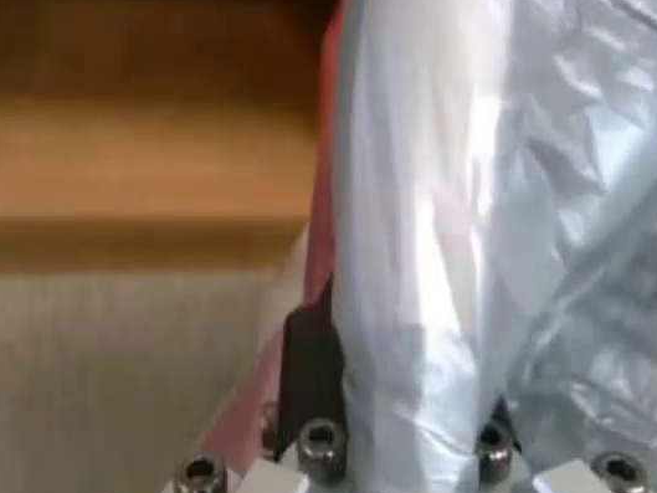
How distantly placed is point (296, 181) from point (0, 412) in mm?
245

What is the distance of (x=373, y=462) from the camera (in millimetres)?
95

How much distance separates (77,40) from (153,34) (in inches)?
2.40

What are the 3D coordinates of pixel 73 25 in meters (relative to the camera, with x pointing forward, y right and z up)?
(0.500, -0.210, 0.136)

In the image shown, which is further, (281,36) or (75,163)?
(281,36)

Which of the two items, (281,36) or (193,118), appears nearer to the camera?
(193,118)

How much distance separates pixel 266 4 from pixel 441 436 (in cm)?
51.4

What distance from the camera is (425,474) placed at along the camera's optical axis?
0.091 meters

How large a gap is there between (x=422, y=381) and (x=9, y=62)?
47.0 centimetres

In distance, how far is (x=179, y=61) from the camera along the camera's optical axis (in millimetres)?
507

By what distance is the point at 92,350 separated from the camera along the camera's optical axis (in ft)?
1.449

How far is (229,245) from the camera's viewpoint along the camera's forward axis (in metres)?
0.475

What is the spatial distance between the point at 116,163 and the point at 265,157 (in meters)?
0.112

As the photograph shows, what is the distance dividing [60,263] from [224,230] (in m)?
0.127

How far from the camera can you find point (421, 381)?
95 millimetres

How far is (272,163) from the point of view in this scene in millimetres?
478

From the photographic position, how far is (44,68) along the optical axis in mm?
471

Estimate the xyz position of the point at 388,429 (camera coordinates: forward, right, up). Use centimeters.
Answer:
(9.4, 0.9, -2.1)

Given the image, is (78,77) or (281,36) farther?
(281,36)

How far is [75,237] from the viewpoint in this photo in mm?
441

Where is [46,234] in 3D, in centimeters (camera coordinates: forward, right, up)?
(43.0, -20.2, 0.7)
